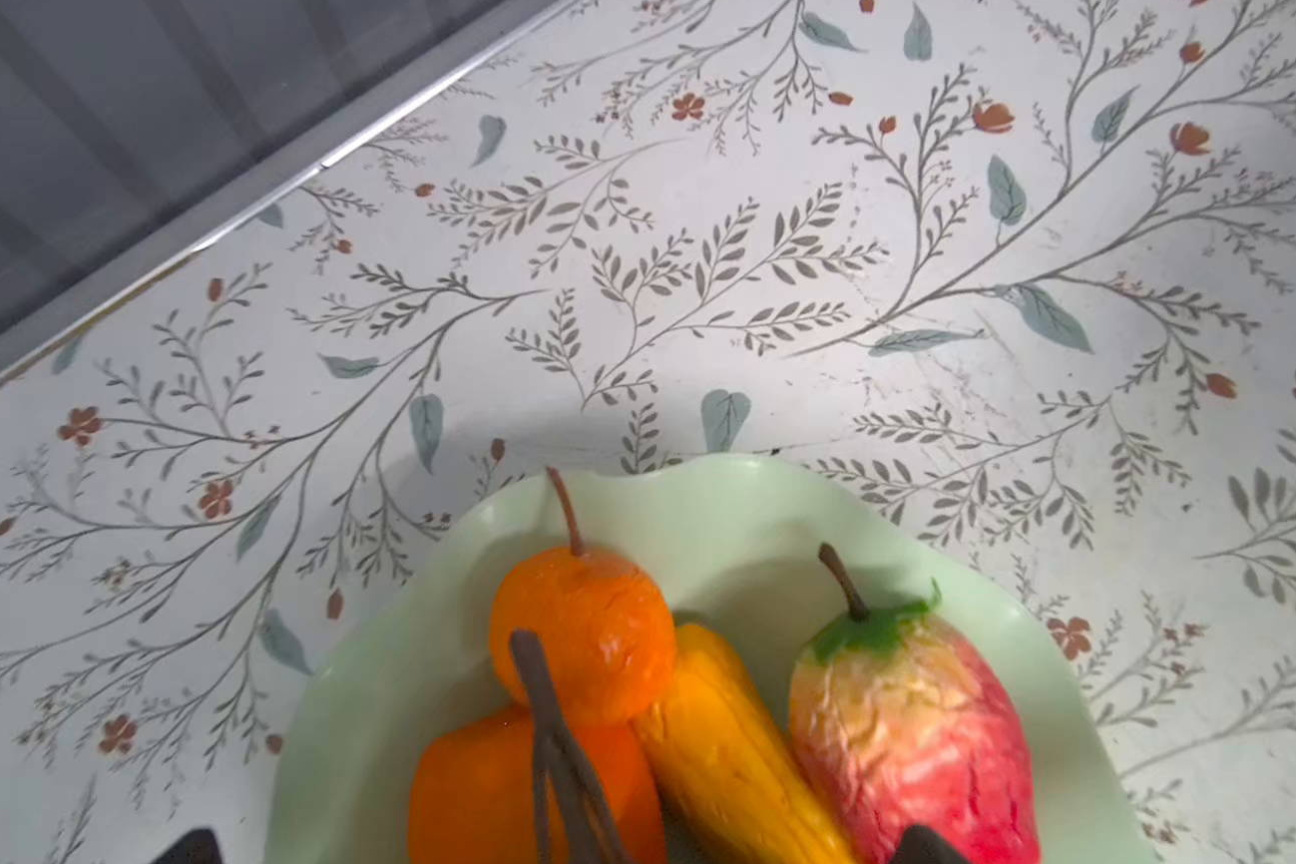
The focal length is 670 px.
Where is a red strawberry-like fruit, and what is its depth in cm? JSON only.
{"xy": [908, 737], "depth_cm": 15.2}
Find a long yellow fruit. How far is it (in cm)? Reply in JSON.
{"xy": [735, 787], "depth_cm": 18.4}
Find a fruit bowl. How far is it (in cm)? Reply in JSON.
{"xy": [722, 525], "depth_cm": 19.9}
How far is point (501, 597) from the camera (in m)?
0.183
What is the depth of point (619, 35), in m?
0.319
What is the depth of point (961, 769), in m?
0.151
